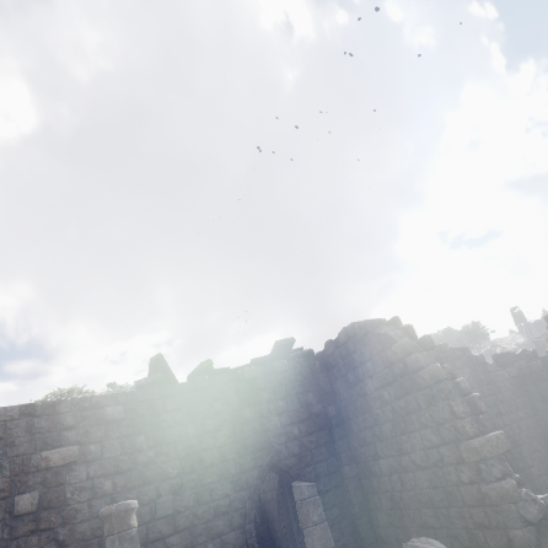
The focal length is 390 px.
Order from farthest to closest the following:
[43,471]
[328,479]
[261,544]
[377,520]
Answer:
[261,544] > [328,479] > [377,520] > [43,471]

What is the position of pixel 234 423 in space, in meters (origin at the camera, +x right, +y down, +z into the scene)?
(-1.08, 4.34, 11.01)

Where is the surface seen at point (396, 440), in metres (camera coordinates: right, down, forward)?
(3.08, 4.23, 9.19)

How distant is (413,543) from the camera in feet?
15.5

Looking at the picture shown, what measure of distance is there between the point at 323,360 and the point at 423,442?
480 cm

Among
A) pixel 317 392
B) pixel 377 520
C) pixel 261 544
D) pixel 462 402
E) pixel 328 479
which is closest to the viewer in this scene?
pixel 462 402

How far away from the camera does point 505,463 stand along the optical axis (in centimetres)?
691

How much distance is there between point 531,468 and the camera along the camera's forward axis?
43.6 feet

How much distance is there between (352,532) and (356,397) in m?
3.76

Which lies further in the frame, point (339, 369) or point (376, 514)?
point (339, 369)

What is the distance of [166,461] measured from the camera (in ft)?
32.8

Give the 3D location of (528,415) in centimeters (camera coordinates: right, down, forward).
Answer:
(1050, 592, 1456)

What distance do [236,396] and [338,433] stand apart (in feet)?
10.8

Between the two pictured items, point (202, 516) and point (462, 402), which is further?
point (202, 516)

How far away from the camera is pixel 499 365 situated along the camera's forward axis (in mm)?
16443

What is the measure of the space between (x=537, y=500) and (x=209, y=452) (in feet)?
25.3

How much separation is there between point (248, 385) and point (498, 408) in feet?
33.3

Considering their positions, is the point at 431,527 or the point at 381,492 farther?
the point at 381,492

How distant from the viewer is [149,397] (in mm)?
10703

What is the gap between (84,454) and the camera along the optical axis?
958cm

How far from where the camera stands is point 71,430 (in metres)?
9.79

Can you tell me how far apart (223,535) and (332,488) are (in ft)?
10.7

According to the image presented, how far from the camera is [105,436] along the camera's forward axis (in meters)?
9.92
